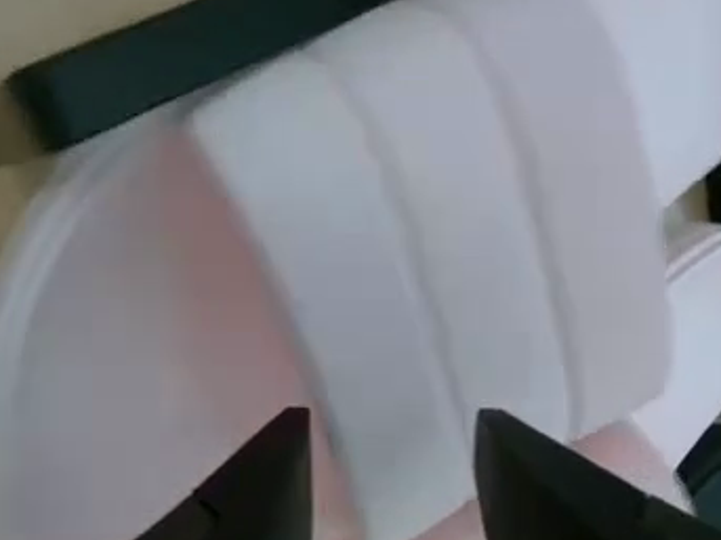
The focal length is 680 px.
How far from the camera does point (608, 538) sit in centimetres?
6.5

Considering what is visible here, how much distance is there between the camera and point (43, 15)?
243 millimetres

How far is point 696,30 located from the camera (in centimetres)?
18.5

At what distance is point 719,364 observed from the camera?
0.799ft

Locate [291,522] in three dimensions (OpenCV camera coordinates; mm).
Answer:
(-8, 28, 75)

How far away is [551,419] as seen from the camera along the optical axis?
13.9 cm

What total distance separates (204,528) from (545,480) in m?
0.039

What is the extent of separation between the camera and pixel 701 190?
616 millimetres

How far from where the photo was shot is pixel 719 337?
24.0cm

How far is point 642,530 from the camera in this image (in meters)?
0.066

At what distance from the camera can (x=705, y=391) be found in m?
0.238

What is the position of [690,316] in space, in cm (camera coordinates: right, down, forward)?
(10.7, 1.5, 22.4)

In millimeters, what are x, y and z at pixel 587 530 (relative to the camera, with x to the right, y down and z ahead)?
(23, 26, 68)
